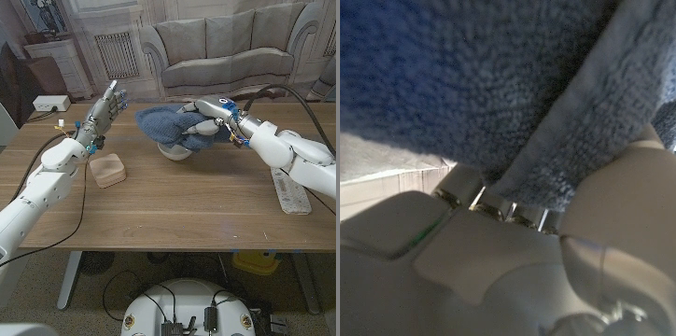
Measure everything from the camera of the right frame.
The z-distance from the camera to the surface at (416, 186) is 21.6 in.
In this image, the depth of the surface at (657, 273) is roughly 1.5 in.
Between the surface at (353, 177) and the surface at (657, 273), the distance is 20.6 in.
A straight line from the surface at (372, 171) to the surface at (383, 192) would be 1.9 in long.
